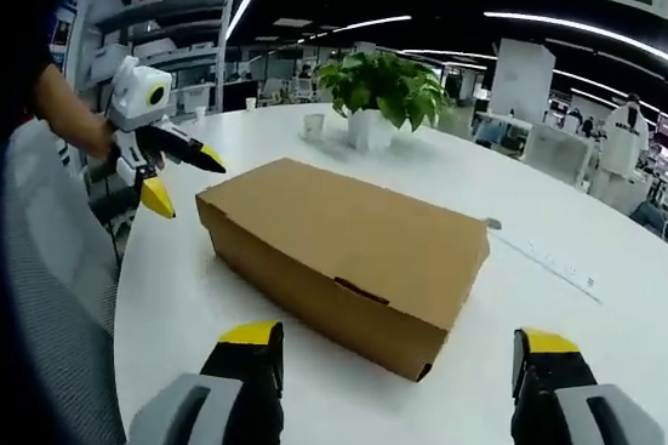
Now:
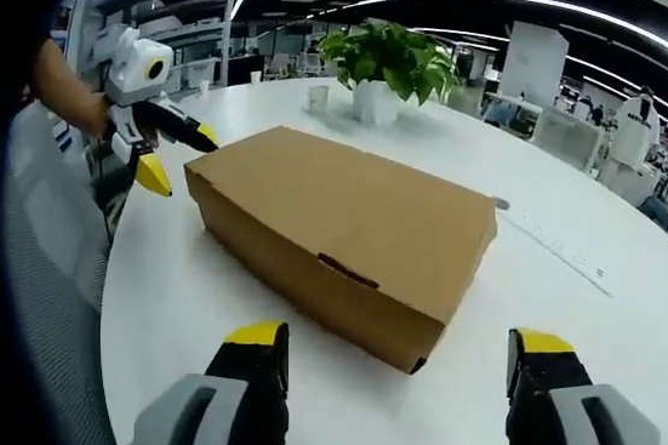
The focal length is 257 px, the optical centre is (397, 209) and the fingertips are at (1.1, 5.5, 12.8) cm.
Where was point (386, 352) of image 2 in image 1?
[392, 362]
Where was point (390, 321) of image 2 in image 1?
[395, 333]
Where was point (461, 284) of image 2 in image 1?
[458, 298]
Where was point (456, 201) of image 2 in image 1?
[450, 226]
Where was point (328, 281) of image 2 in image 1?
[340, 299]
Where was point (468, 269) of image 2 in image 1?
[464, 286]
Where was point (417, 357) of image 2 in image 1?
[422, 365]
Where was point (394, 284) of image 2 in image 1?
[400, 300]
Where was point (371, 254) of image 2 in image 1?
[376, 276]
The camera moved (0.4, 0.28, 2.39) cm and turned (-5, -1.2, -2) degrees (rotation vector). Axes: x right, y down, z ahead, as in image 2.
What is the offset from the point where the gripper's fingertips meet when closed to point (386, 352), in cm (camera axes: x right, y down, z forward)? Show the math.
In image 1: (392, 362)
Lens distortion: too large to triangulate
Depth ≈ 16.6 cm
Right of the camera ≈ -0.9 cm
Down from the camera ≈ 10.4 cm
Offset = (right, down, depth) − fingertips = (-0.9, 10.4, 16.6) − (1.1, 5.5, 12.8) = (-2.0, 4.9, 3.8) cm
Between the fingers? no
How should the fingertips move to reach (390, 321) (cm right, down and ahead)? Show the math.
In image 1: (395, 333)
Lens distortion: too large to triangulate
Depth ≈ 13.9 cm
Right of the camera ≈ -0.4 cm
Down from the camera ≈ 6.5 cm
Offset = (right, down, depth) − fingertips = (-0.4, 6.5, 13.9) − (1.1, 5.5, 12.8) = (-1.5, 1.0, 1.1) cm
Between the fingers? maybe
